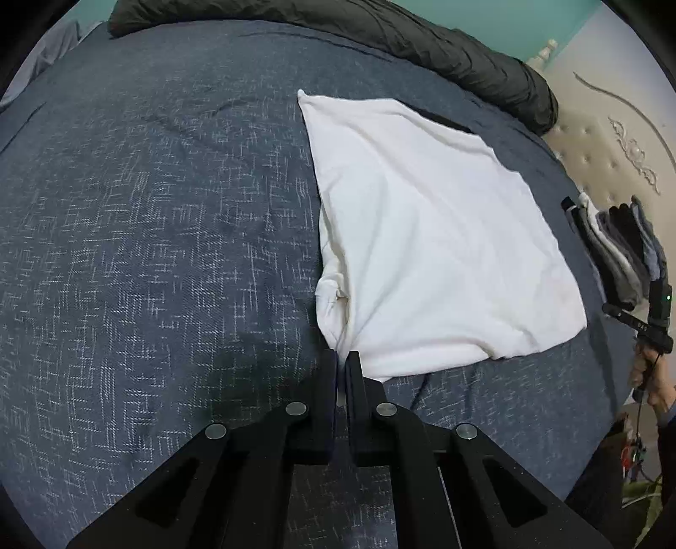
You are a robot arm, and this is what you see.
| sensor-to-point (172,377) distance (centimetres) | 11 |
| estimated depth of point (291,216) (centimetres) | 18 |
| farther item, point (305,244) vs point (230,380) | point (305,244) |
| point (291,216) ↔ point (356,221) distance (centimetres) | 5 |
| depth reading for point (263,223) (centimetres) | 17 |
| depth at point (356,221) (centimetres) | 20 |
| point (528,212) camera range (centimetres) | 36 |
